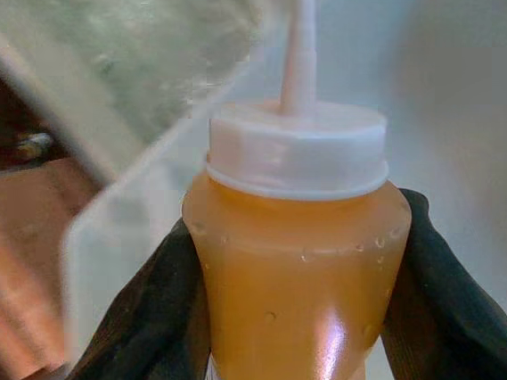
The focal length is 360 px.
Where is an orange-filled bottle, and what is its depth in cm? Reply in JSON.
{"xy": [298, 221], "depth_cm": 6.0}
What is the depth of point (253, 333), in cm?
6.8
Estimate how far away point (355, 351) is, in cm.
7.2
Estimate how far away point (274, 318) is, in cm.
6.5
